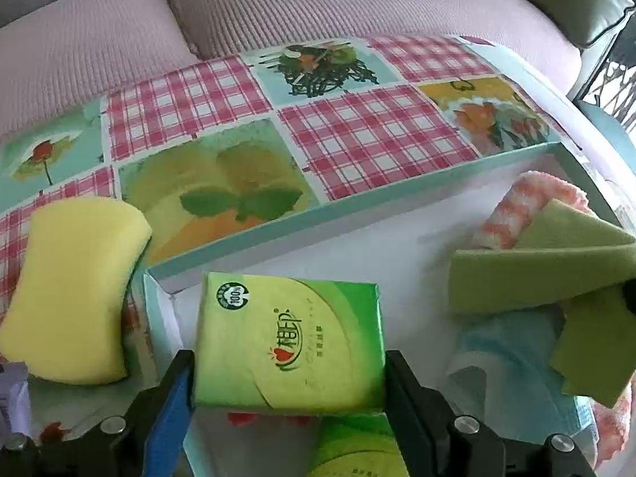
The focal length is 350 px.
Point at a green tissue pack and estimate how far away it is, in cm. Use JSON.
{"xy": [280, 344], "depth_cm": 10.9}
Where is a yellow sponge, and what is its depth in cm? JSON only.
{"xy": [61, 324], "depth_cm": 13.9}
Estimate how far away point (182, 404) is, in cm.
9.6
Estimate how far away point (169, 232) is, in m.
0.194
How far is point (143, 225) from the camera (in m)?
0.169
